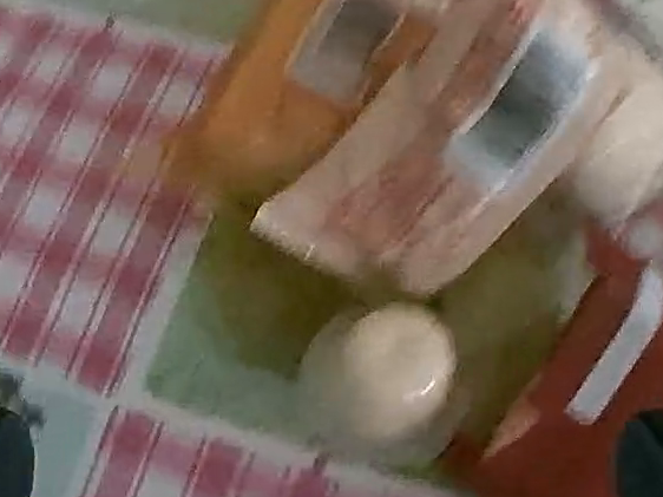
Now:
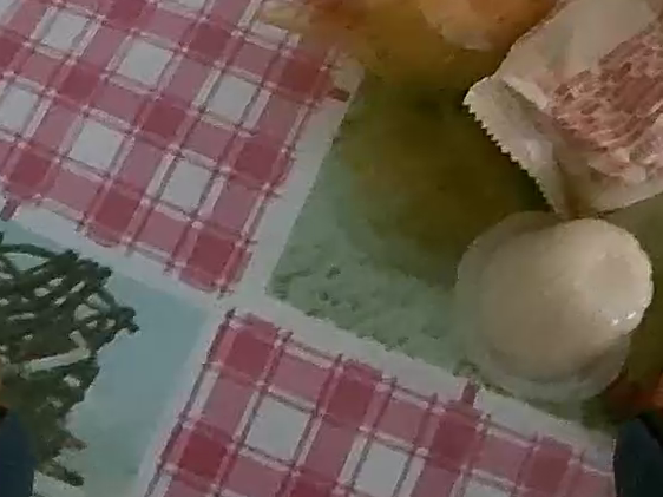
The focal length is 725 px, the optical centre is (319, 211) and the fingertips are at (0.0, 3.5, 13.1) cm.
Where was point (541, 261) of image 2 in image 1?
[346, 349]
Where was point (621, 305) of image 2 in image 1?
[407, 382]
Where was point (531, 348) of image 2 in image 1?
[358, 422]
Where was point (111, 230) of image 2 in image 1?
[22, 346]
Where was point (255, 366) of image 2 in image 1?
[137, 449]
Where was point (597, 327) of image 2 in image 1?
[396, 402]
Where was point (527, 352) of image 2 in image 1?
[358, 425]
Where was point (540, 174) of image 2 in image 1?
[347, 272]
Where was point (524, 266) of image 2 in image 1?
[337, 353]
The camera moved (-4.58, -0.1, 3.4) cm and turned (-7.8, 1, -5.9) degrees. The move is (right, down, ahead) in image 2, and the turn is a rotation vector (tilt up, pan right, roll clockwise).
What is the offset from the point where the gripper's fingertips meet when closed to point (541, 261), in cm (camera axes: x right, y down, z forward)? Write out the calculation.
In image 1: (346, 349)
Lens distortion: small
Without the rotation = (346, 349) rotated by (7.8, -1, 5.9) degrees = (324, 250)
Disparity in x = 324 − 541 = -217 px
Pixels from centre = 324 − 319 = 5 px
Depth = (focal length × move right − pixels from centre × move ahead) / disparity = (725 × (-4.58) − 5 × 3.4) / (-217) = (-3320.5 − 17) / (-217) = -3337.5 / (-217) = 15.4 cm
Right of the camera ≈ 4.9 cm
Down from the camera ≈ 1.1 cm
From the fingertips = (right, down, depth) − fingertips = (4.9, 1.1, 15.4) − (0.0, 3.5, 13.1) = (4.9, -2.4, 2.3) cm
Between the fingers? no
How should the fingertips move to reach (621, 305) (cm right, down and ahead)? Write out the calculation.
In image 1: (407, 382)
Lens distortion: noticeable, but triangulation still works here
Without the rotation = (407, 382) rotated by (7.8, -1, 5.9) degrees = (380, 288)
Disparity in x = 380 − 621 = -241 px
Pixels from centre = 380 − 319 = 61 px
Depth = (focal length × move right − pixels from centre × move ahead) / disparity = (725 × (-4.58) − 61 × 3.4) / (-241) = (-3320.5 − 207.4) / (-241) = -3527.9 / (-241) = 14.6 cm
Right of the camera ≈ 6.5 cm
Down from the camera ≈ 2.0 cm
From the fingertips = (right, down, depth) − fingertips = (6.5, 2.0, 14.6) − (0.0, 3.5, 13.1) = (6.5, -1.5, 1.5) cm
Between the fingers? no
